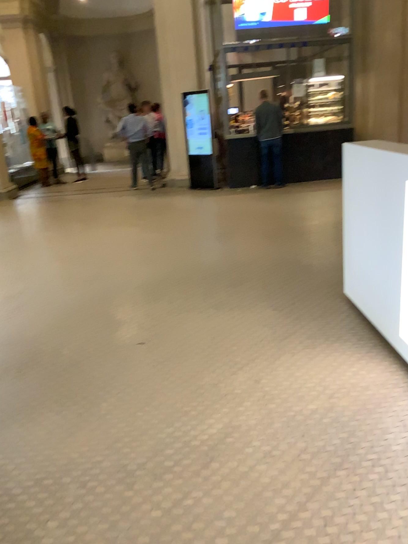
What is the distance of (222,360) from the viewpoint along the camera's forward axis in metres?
3.00

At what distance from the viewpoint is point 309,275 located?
14.4 ft

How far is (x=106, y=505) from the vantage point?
6.36ft

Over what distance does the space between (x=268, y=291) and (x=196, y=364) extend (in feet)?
4.32

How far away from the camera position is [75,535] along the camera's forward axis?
1813 mm

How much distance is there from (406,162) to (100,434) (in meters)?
1.99

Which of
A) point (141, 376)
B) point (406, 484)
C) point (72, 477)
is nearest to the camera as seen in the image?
point (406, 484)

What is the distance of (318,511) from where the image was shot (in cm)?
181

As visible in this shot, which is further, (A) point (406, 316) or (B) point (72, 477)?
(A) point (406, 316)

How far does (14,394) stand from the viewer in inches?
110

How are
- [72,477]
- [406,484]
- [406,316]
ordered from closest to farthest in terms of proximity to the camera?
[406,484]
[72,477]
[406,316]

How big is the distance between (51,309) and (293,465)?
8.58ft

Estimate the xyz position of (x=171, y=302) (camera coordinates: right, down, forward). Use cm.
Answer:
(-26, 25, 399)

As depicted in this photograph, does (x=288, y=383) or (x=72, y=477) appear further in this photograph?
(x=288, y=383)

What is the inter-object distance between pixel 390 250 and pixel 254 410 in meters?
1.13

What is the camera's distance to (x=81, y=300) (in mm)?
4196

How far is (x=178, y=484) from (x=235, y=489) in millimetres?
240

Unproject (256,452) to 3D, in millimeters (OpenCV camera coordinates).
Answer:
(233, 800, 2162)

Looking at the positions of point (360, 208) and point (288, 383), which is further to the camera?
point (360, 208)

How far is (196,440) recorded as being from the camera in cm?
227

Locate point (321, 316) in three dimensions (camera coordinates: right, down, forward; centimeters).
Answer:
(84, 32, 350)

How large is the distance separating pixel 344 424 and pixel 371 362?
0.64m

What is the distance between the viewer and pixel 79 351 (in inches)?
129
